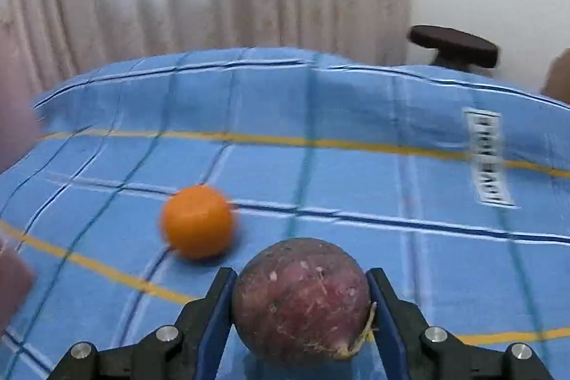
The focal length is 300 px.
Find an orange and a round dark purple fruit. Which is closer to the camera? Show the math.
Orange: pixel (198, 220), depth ≈ 16.3 cm
Round dark purple fruit: pixel (302, 304), depth ≈ 8.6 cm
Depths: 8.6 < 16.3
Closer: round dark purple fruit
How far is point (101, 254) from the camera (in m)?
0.175
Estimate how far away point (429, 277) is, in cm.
15.7
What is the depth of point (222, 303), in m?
0.092
